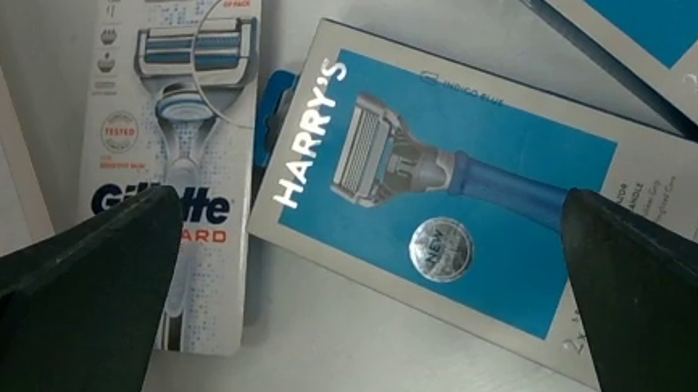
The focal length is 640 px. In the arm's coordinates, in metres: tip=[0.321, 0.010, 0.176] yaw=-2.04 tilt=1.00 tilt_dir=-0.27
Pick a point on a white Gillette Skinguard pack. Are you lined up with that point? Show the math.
White Gillette Skinguard pack: pixel (174, 65)
Where the gripper would land, going straight down: (455, 185)
Offset right in the image ≈ -0.155 m
Offset up in the image ≈ 0.065 m
Image right, in the arm's axes = (cos(yaw), sin(yaw)) = (cos(-2.04), sin(-2.04)) = (-0.452, -0.892)
Image up, in the arm's axes = (-sin(yaw), cos(yaw)) = (0.892, -0.452)
Move = offset right × image right + offset up × image up = -0.155 × (-0.452, -0.892) + 0.065 × (0.892, -0.452) = (0.128, 0.109) m
Target = tip + move = (0.321, 0.010) + (0.128, 0.109) = (0.449, 0.119) m
Distance to move = √(0.128² + 0.109²) = 0.168 m
Lined up (within 0.02 m)? 0.168 ≥ 0.02, so no
